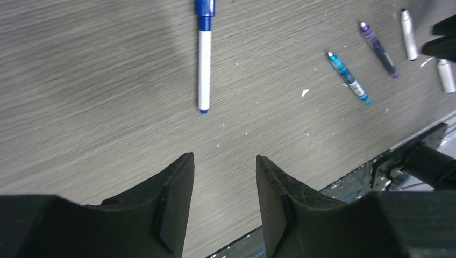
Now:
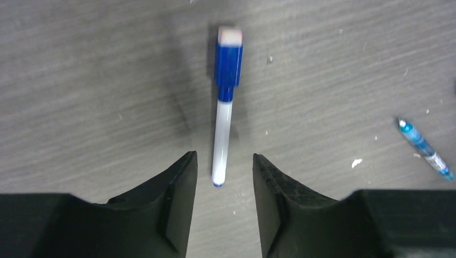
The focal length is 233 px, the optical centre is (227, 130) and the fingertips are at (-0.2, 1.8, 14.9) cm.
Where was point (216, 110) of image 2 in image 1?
[198, 42]
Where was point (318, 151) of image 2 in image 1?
[276, 82]
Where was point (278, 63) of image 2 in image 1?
[239, 2]
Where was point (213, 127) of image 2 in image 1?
[196, 58]
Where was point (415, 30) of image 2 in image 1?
out of view
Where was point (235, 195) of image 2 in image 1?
[217, 127]
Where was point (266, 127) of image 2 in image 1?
[236, 59]
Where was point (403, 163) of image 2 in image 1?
[337, 92]
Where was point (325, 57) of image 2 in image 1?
out of view
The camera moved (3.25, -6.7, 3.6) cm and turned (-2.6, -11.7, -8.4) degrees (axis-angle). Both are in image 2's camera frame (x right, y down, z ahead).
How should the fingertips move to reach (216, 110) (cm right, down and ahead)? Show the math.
Same point in image 1: (198, 42)
Lens distortion: small
Without the rotation = (198, 42) rotated by (2.6, 11.7, 8.4) degrees = (260, 30)
Parallax in y = 30 − 110 = -80 px
Pixels from centre = 30 − 130 = -100 px
Depth = (focal length × move down − pixels from centre × move ahead) ÷ parallax = (233 × (-6.7) − (-100) × 3.6) ÷ (-80) = (-1561.1 − (-360)) ÷ (-80) = -1201.1 ÷ (-80) = 15.0 cm
Right of the camera = (x − centre x) × depth ÷ focal length = (216 − 227) × 15.0 ÷ 233 = -0.7 cm
Down from the camera = (y − centre y) × depth ÷ focal length = (110 − 130) × 15.0 ÷ 233 = -1.3 cm
From the fingertips = (right, down, depth) − fingertips = (-0.7, -1.3, 15.0) − (-0.2, 1.8, 14.9) = (-0.5, -3.1, 0.1) cm
Between the fingers? no
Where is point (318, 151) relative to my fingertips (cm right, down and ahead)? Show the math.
Same point in image 1: (276, 82)
Lens distortion: small
Without the rotation = (276, 82) rotated by (2.6, 11.7, 8.4) degrees = (337, 79)
Parallax in y = 79 − 151 = -72 px
Pixels from centre = 79 − 130 = -51 px
Depth = (focal length × move down − pixels from centre × move ahead) ÷ parallax = (233 × (-6.7) − (-51) × 3.6) ÷ (-72) = (-1561.1 − (-183.6)) ÷ (-72) = -1377.5 ÷ (-72) = 19.1 cm
Right of the camera = (x − centre x) × depth ÷ focal length = (318 − 227) × 19.1 ÷ 233 = 7.5 cm
Down from the camera = (y − centre y) × depth ÷ focal length = (151 − 130) × 19.1 ÷ 233 = 1.7 cm
From the fingertips = (right, down, depth) − fingertips = (7.5, 1.7, 19.1) − (-0.2, 1.8, 14.9) = (7.7, -0.1, 4.2) cm
Between the fingers? no
